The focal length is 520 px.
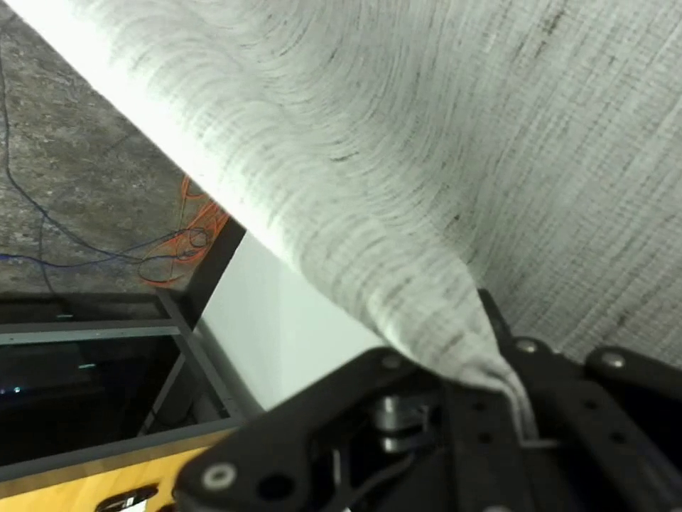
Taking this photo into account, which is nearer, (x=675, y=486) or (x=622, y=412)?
(x=675, y=486)

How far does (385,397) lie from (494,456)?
3.4cm

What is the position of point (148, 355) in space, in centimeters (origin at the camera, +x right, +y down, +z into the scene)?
(-71.5, 37.3, 198.2)

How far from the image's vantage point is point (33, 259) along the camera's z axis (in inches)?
70.35

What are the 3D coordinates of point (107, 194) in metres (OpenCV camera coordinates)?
(-0.781, -0.206, 1.789)

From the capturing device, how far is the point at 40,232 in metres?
1.737

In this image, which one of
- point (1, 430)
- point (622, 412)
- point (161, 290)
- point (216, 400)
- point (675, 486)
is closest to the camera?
point (675, 486)

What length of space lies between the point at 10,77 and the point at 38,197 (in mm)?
382

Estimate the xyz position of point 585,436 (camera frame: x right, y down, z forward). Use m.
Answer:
(0.041, 0.031, 0.086)

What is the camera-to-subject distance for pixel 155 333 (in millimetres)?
1998

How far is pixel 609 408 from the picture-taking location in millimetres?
94

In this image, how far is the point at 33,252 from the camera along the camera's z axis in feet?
5.800

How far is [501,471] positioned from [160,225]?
2.043 metres

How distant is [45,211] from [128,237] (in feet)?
0.984

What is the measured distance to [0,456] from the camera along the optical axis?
144.3 cm

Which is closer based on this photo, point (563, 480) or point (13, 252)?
point (563, 480)

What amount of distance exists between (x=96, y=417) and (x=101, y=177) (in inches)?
30.40

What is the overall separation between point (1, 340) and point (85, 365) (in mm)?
258

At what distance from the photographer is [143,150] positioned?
176.1 centimetres

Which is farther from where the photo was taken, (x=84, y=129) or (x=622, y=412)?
(x=84, y=129)

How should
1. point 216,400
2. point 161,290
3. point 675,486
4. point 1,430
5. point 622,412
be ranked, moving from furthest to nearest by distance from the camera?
point 161,290, point 216,400, point 1,430, point 622,412, point 675,486

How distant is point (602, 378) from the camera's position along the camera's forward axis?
11.3 cm

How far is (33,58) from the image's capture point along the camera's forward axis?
4.661 ft
